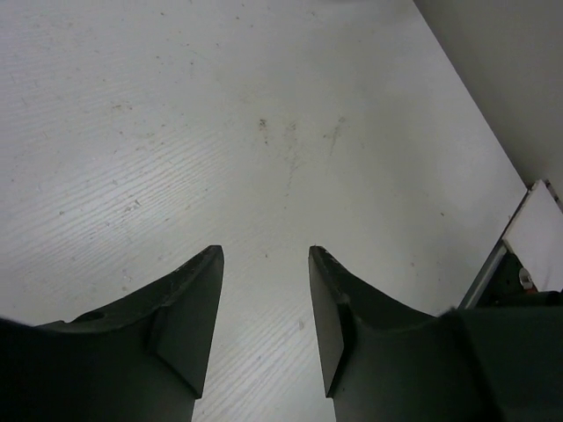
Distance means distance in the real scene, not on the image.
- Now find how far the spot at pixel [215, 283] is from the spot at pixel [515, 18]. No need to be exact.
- Straight-line distance, the spot at pixel [515, 18] to the spot at pixel [215, 283]: 58 centimetres.
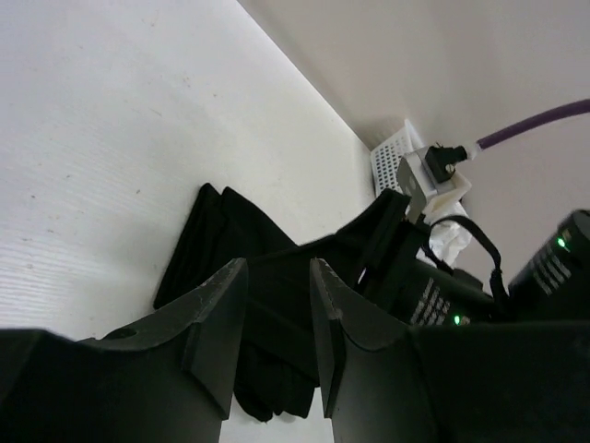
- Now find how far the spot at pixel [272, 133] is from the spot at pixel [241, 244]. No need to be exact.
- Straight-line distance, the spot at pixel [241, 244] to the spot at pixel [272, 133]: 20 centimetres.
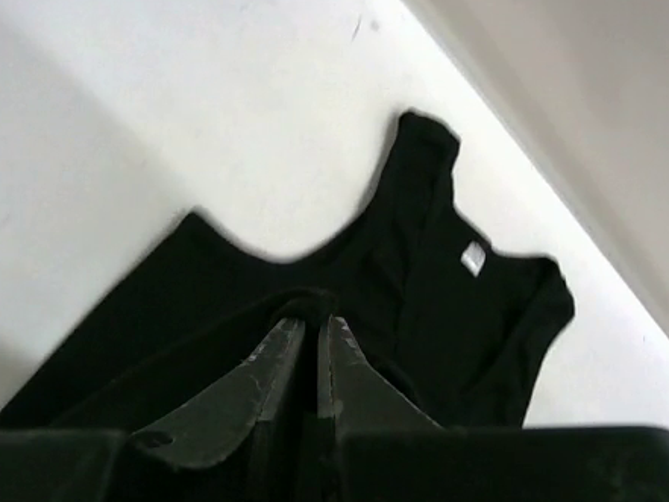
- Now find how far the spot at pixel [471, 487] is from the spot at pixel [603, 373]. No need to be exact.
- Straight-line distance, the spot at pixel [603, 373] to the spot at pixel [471, 487]: 63 centimetres.
